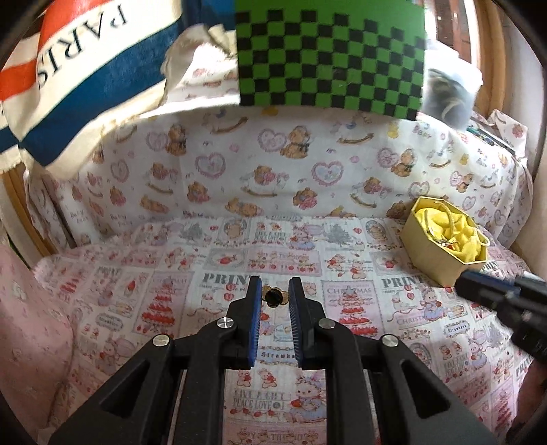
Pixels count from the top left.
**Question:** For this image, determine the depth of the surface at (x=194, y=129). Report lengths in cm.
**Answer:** Approx. 19.3 cm.

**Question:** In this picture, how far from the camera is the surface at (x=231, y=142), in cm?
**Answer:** Approx. 20.2 cm.

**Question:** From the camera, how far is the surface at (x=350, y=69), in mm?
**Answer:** Approx. 130 mm.

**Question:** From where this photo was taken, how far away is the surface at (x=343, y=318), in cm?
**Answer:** Approx. 15.8 cm.

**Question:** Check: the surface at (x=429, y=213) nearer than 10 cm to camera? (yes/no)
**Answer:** No.

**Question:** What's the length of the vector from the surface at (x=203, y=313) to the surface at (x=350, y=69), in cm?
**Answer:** Approx. 24.2 cm.

